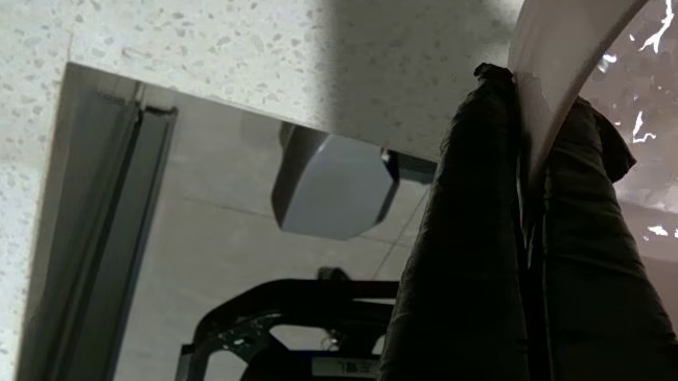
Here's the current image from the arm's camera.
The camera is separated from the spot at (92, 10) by 23.9 cm.
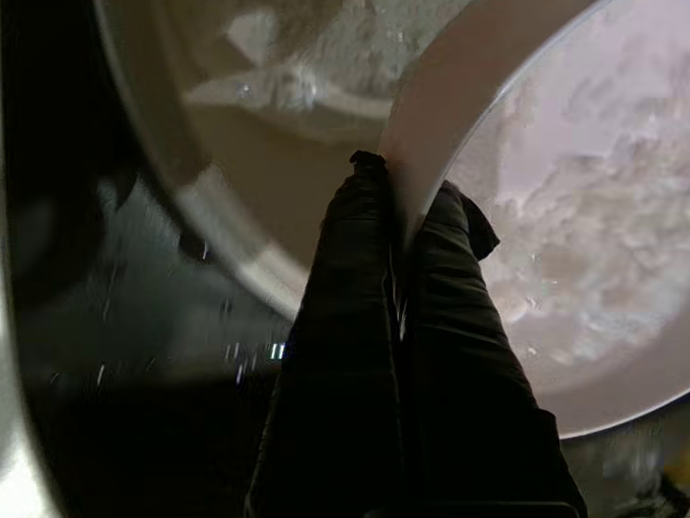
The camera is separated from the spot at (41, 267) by 29.2 cm.
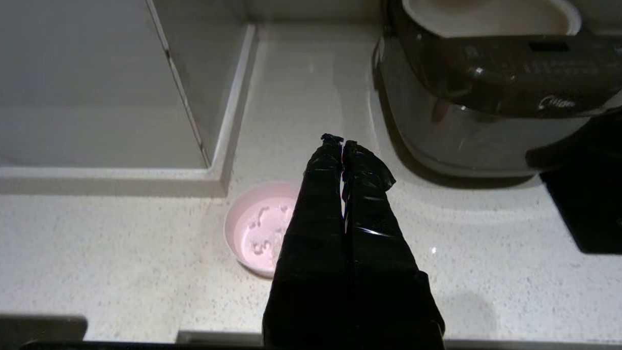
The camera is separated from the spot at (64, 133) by 36.5 cm.
